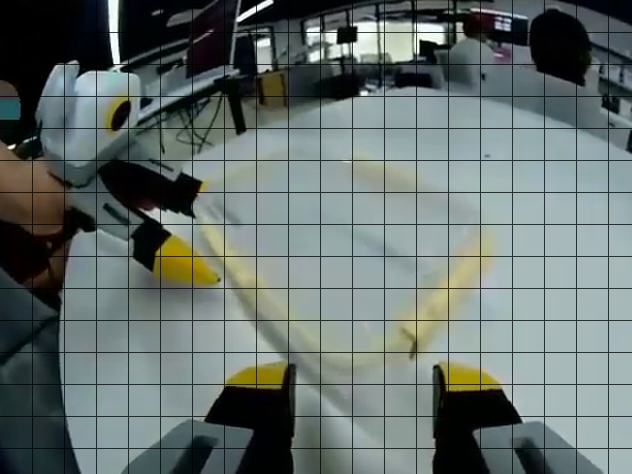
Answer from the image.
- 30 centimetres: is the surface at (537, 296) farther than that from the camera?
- No
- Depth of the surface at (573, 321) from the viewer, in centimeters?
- Approx. 11.7 centimetres
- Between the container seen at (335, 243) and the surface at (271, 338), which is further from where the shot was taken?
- The container seen at (335, 243)
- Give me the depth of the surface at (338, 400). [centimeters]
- Approx. 12.5 centimetres
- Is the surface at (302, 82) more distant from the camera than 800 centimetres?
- No
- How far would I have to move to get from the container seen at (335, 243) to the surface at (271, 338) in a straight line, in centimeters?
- Approx. 9.4 centimetres
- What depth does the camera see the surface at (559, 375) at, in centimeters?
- Approx. 9.5 centimetres
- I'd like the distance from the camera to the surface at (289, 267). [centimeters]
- Approx. 20.6 centimetres
